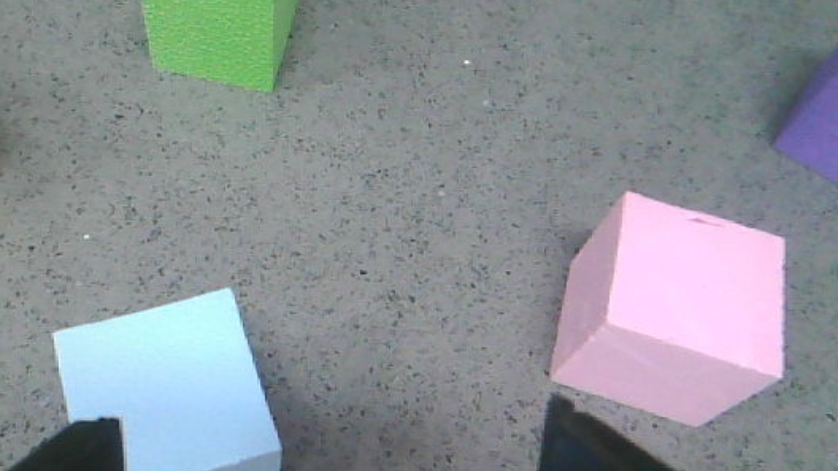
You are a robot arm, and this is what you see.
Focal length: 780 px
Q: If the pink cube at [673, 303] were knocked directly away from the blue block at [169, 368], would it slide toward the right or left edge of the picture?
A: right
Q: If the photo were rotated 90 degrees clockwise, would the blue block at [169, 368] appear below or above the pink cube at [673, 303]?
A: above
